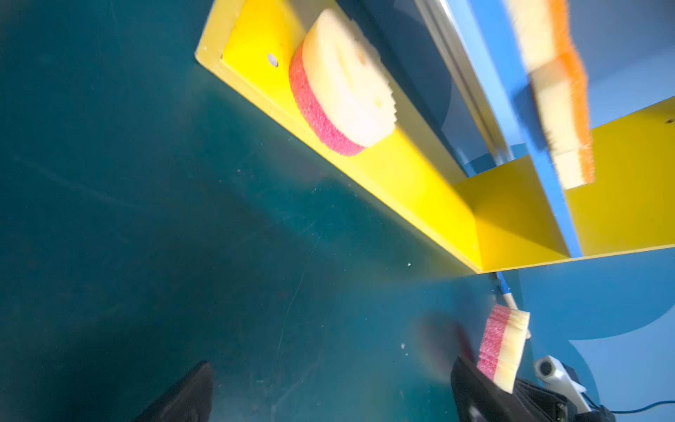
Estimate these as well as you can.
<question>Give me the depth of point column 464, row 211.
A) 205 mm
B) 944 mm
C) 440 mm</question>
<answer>C</answer>
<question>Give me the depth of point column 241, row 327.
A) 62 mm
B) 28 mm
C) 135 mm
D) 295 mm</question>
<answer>C</answer>
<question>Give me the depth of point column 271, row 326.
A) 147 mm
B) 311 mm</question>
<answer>A</answer>
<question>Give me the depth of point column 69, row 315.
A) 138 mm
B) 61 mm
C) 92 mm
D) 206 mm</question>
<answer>C</answer>
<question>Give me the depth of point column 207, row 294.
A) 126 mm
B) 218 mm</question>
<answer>A</answer>
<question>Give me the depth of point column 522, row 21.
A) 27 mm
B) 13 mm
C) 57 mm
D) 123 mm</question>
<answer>D</answer>
